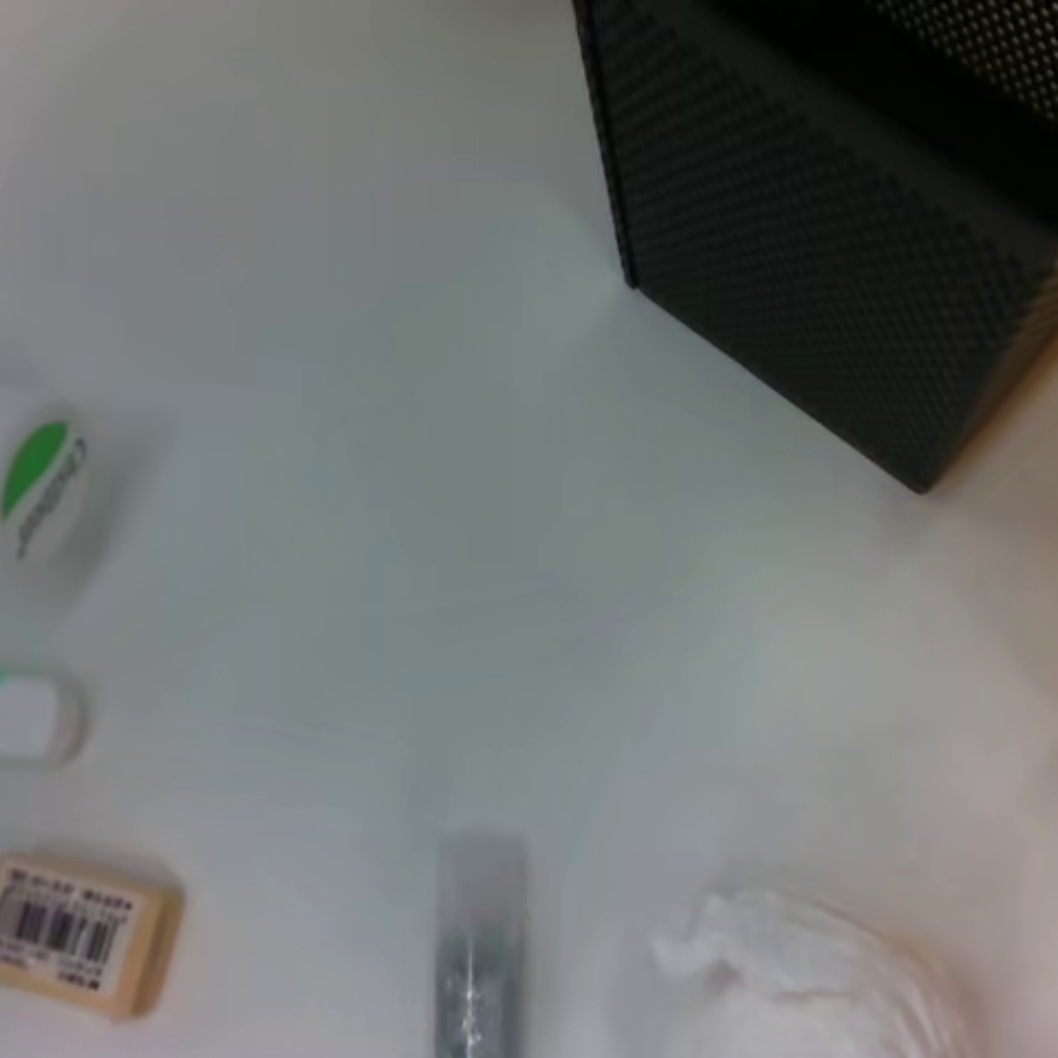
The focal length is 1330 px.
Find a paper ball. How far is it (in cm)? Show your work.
Pixel: (803, 970)
Opposite edges: (662, 973), (929, 973)
Size in the image = 929 − 662 = 267 px
Real size ≈ 4.3 cm
Distance = focal length × real size / size in the image = 1330 × 4.3 / 267 = 21.4 cm
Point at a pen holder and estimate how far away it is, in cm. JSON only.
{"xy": [869, 245], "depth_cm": 17.4}
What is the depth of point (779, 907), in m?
0.23
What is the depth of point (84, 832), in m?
0.25
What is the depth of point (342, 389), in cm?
26.3
